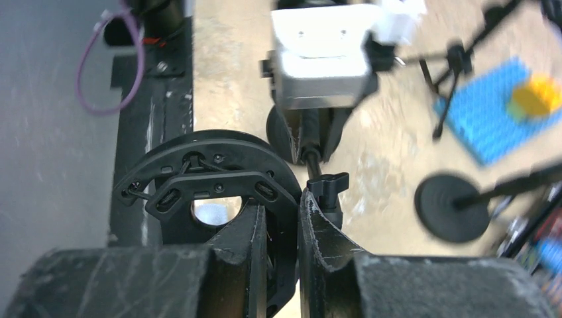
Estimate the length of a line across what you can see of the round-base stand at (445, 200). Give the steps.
True size: about 10.3 cm
Edge pixels: (430, 177), (472, 240)
Size in the image = sqrt((472 - 430)^2 + (240 - 177)^2) = 76 px
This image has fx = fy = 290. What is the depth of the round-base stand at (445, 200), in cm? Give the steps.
Depth = focal length * true size / size in the image = 290 * 10.3 / 76 = 39.3 cm
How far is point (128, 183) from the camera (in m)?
0.127
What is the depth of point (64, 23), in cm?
49.7
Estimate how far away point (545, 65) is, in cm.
53.4
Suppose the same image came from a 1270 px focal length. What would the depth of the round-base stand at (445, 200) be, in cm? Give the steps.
Depth = focal length * true size / size in the image = 1270 * 10.3 / 76 = 172.1 cm
